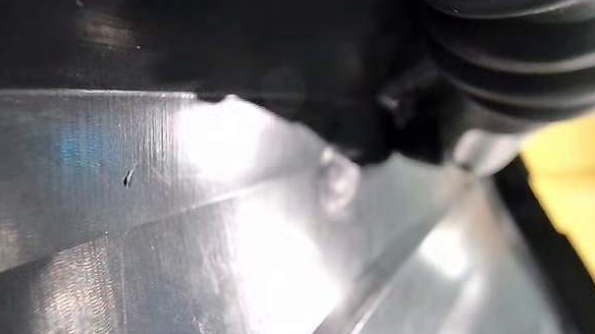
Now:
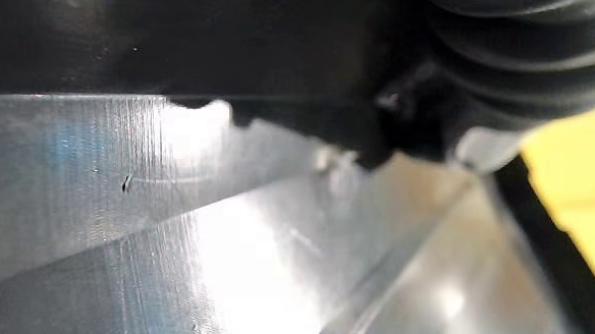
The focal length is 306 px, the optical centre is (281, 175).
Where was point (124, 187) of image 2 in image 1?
moved
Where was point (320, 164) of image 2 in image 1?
moved
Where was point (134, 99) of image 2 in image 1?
moved
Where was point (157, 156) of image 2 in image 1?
moved
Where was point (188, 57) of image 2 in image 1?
on the gripper
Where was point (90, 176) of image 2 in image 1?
moved
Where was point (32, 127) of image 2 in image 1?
moved
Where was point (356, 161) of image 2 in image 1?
moved
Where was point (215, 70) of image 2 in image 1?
on the gripper
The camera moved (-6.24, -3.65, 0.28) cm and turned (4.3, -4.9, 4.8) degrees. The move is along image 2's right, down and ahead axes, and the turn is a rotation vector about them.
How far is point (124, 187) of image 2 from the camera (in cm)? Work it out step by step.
In image 1: it moved, so can't triangulate
Depth by eye ≈ 5.9 cm
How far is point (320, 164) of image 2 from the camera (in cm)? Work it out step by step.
In image 1: it moved, so can't triangulate
Depth by eye ≈ 9.5 cm
